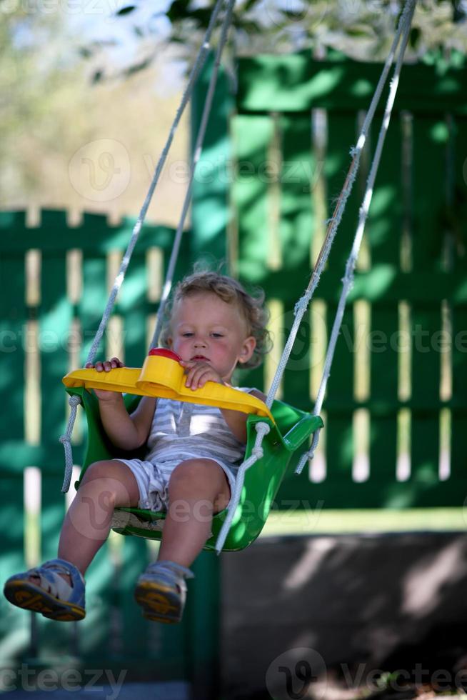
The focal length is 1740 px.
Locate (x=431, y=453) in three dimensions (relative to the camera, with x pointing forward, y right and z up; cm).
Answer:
(779, 89, -46)

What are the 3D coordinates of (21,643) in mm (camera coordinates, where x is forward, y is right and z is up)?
(7344, -894, -1238)

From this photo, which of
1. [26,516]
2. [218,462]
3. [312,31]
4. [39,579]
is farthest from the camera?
[312,31]

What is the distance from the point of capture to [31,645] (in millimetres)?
7355

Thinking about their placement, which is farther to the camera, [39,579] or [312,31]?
[312,31]

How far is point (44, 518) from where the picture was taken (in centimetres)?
727

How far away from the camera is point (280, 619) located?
7480mm

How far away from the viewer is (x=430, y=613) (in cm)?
773

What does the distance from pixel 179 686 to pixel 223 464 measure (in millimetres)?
3082

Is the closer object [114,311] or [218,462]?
[218,462]

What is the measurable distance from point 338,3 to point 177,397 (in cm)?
599

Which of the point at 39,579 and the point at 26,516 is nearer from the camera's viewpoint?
the point at 39,579

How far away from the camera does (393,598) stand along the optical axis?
766 centimetres

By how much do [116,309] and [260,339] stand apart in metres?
2.07

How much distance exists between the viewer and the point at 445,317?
7840mm

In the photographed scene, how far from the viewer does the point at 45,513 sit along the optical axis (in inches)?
286

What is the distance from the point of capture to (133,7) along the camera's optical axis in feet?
23.5

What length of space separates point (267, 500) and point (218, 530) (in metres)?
0.23

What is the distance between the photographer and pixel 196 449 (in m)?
4.95

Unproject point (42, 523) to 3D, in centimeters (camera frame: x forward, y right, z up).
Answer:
(726, -80, -73)

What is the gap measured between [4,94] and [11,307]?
23247mm

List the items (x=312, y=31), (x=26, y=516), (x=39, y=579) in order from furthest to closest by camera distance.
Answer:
(x=312, y=31), (x=26, y=516), (x=39, y=579)

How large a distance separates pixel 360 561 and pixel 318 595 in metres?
0.24
